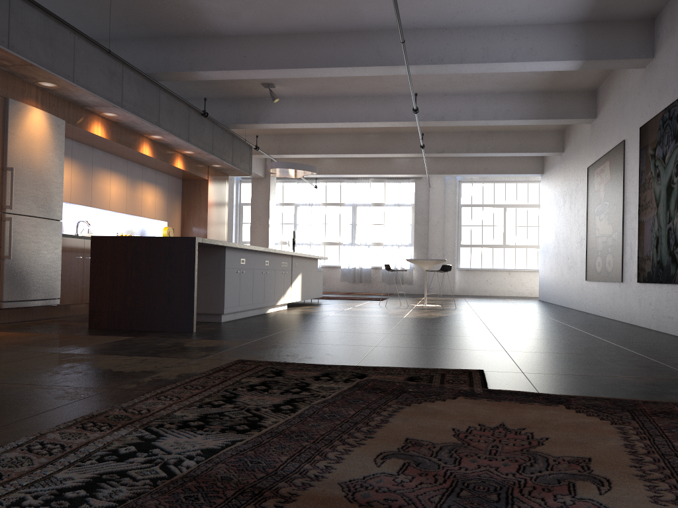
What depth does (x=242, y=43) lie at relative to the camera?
8293 millimetres

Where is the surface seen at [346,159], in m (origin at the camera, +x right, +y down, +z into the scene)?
(-0.50, -3.10, 16.87)

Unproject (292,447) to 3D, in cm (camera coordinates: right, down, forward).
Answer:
(-24, 61, 198)

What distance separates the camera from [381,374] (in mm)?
3525

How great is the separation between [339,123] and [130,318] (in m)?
6.36

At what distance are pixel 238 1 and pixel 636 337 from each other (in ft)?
20.1

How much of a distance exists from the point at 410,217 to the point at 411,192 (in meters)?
0.86

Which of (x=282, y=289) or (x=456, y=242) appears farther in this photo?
(x=456, y=242)

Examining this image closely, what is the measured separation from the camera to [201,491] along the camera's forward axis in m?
1.55

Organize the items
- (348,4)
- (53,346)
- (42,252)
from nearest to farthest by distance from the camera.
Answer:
(53,346), (42,252), (348,4)

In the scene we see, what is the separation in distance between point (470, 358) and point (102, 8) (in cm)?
658

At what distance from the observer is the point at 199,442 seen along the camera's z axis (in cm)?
200

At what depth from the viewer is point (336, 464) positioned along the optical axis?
5.98 ft

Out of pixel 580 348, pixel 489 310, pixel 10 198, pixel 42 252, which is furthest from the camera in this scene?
pixel 489 310

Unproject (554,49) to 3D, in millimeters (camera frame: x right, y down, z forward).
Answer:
(2498, -2849, 7696)

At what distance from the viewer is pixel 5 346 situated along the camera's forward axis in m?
4.57

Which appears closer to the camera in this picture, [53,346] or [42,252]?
[53,346]

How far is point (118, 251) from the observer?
6008mm

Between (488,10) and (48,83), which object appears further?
(488,10)

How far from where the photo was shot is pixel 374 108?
11.0m

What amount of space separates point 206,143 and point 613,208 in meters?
6.91

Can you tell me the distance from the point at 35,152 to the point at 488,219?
1482 cm

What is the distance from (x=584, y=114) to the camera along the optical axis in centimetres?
1044
